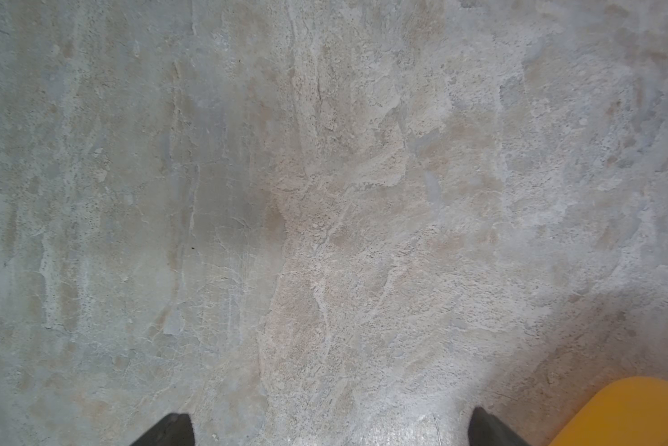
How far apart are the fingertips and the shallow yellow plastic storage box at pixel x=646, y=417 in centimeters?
18.1

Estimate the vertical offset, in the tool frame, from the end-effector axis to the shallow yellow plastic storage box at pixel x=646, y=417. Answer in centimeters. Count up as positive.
-5.8

